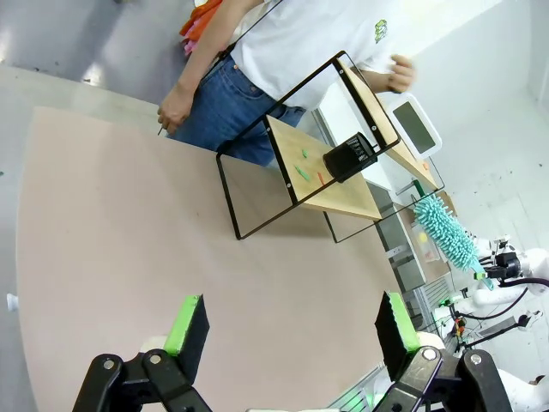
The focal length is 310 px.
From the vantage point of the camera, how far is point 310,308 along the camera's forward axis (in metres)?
0.680

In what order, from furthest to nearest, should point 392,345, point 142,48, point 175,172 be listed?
point 142,48
point 175,172
point 392,345

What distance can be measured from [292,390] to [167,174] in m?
0.471

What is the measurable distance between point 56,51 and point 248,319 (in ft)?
6.785

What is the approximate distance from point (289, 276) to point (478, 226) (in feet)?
10.612

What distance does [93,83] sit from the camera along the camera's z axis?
5.350 ft

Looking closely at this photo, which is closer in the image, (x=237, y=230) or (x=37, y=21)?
(x=237, y=230)

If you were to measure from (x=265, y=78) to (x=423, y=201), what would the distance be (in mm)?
577

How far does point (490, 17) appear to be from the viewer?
1.705m

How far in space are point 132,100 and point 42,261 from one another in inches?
72.36

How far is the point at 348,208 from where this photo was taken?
677 millimetres

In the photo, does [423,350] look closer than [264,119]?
Yes

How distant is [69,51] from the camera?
1559 millimetres

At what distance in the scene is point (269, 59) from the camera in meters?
0.670

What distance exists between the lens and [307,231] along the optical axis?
82.9 cm

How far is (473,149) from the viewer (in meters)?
3.129

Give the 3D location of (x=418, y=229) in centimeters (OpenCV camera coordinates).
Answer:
(109.5, 14.5, 219.6)

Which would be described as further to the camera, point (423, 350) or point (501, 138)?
point (501, 138)

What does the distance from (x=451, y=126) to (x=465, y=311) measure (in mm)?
2266

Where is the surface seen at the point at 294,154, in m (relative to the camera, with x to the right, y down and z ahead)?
(0.040, -0.109, 0.603)

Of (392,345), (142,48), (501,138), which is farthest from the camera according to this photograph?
(501,138)

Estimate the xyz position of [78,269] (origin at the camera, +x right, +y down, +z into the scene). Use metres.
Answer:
(-0.263, 0.078, 0.355)

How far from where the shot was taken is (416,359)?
89 millimetres
